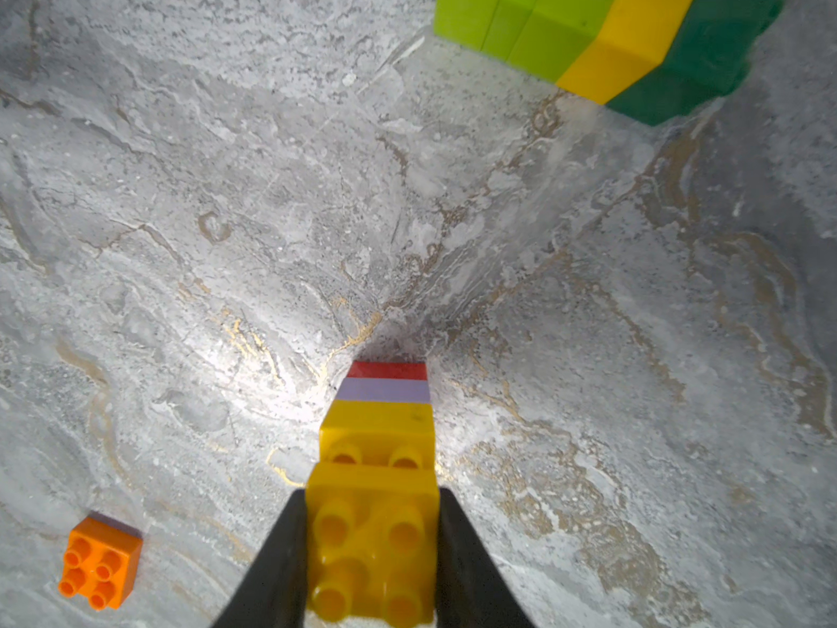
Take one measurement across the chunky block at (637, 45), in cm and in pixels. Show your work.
True span ≈ 1.9 cm
Edges: (603, 23), (661, 62)
Span in pixels = √((661 − 603)² + (62 − 23)²) = 70 px
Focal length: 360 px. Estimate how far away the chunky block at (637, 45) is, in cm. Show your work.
Distance from the camera = focal length × true span / span in pixels = 360 × 1.9 / 70 = 9.8 cm
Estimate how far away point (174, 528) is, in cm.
17.5
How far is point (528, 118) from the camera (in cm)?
13.4
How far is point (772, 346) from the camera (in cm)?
13.8
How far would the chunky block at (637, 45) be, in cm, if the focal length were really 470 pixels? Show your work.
Distance from the camera = focal length × true span / span in pixels = 470 × 1.9 / 70 = 12.8 cm
